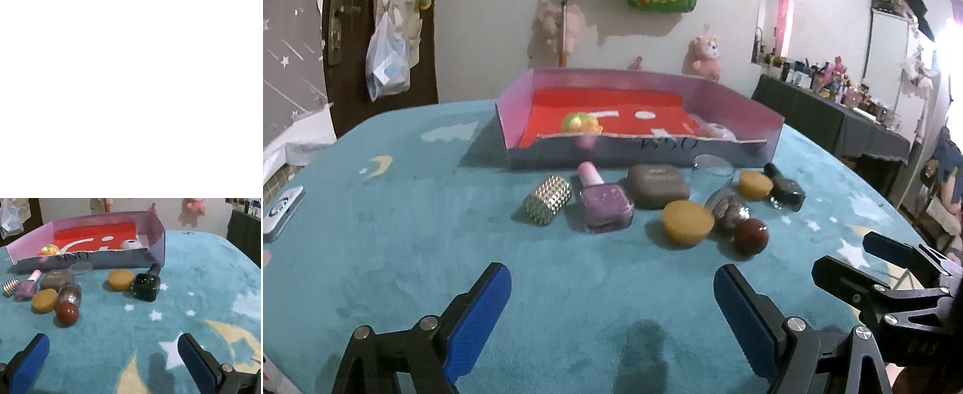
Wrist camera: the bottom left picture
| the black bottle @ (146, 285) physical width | 35 millimeters. |
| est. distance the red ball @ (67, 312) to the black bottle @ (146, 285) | 97 millimeters. |
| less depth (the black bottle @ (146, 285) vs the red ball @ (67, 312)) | The red ball. |
